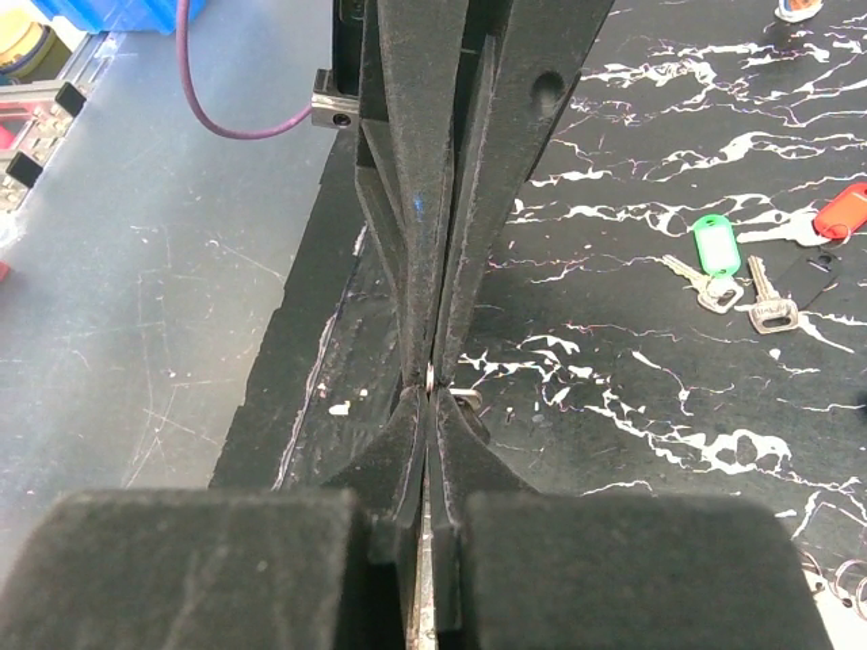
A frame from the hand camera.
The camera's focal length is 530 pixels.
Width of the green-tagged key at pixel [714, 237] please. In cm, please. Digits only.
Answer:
2.2
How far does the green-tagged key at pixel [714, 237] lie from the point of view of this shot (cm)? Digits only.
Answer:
34.5
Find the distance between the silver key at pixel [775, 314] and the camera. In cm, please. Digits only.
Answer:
31.6
